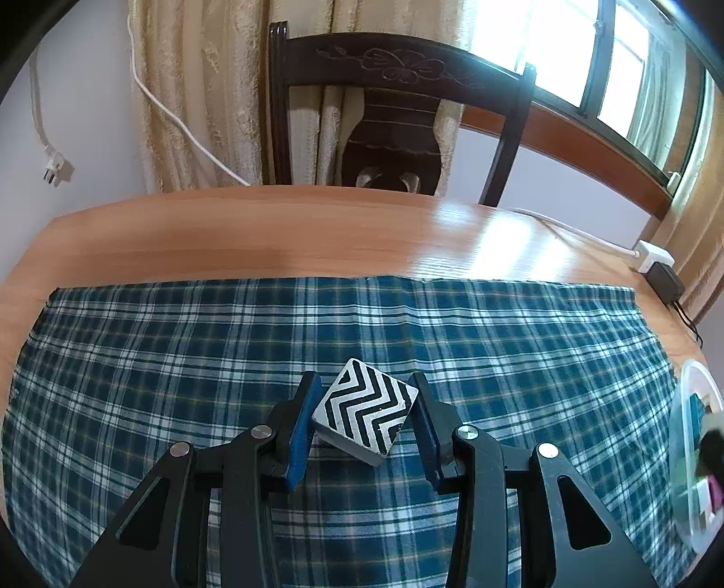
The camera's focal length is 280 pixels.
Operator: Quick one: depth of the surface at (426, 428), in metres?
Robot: 0.085 m.
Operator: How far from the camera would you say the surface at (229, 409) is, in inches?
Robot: 4.8 in.
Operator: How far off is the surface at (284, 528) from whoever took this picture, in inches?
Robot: 3.5 in.
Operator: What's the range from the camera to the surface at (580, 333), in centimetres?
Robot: 17.8 cm.
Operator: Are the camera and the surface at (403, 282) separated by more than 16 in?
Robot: No.
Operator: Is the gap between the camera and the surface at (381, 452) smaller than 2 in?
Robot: No.
